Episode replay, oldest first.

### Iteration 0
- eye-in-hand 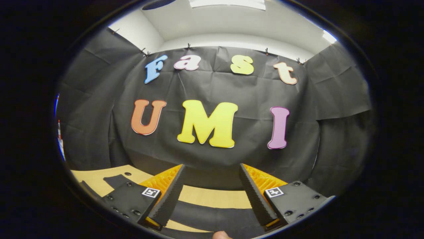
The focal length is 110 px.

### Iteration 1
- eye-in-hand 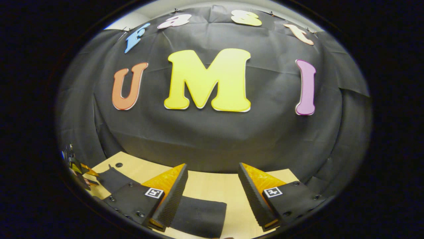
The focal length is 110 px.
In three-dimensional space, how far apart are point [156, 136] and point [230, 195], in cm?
46 cm
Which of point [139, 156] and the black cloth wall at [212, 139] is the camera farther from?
point [139, 156]
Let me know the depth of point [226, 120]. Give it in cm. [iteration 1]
42 cm
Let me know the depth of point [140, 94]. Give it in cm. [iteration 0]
71 cm
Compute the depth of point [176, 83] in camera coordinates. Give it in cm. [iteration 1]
41 cm
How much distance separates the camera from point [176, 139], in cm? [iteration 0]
69 cm
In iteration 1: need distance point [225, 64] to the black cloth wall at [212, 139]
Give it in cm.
36 cm
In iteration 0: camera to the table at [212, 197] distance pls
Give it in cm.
52 cm
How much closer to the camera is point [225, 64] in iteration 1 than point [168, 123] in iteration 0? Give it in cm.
34 cm
